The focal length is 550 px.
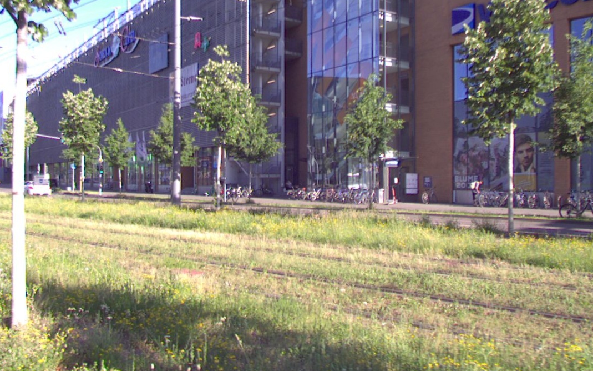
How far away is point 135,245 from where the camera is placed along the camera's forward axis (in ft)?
43.9

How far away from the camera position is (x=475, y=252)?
11.9 meters

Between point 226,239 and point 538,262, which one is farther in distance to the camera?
point 226,239

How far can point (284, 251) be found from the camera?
12158mm

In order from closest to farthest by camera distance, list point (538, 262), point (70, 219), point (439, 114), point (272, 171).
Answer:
1. point (538, 262)
2. point (70, 219)
3. point (439, 114)
4. point (272, 171)

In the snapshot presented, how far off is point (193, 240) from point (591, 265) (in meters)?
8.91

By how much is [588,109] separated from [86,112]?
23.0 m

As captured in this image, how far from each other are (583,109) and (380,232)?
44.0ft

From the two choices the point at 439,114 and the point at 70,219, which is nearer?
the point at 70,219

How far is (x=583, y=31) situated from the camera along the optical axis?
23.5 metres

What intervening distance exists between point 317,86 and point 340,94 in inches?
75.4

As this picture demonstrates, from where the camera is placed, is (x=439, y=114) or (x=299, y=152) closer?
(x=439, y=114)

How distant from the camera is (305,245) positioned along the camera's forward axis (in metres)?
13.3

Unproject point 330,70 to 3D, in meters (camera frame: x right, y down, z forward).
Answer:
(2.51, -8.43, 41.82)

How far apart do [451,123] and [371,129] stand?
425 inches

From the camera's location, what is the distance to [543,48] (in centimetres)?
1335

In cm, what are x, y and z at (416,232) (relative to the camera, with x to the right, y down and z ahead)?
(309, 118, 1470)

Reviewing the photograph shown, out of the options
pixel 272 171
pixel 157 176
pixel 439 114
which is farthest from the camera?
pixel 157 176

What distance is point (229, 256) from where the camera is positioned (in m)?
11.5

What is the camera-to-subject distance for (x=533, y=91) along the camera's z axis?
13.8 m

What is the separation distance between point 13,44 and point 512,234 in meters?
13.5

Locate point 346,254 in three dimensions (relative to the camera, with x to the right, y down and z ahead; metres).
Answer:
(1.07, 1.43, 12.10)

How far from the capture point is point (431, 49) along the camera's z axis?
3886cm
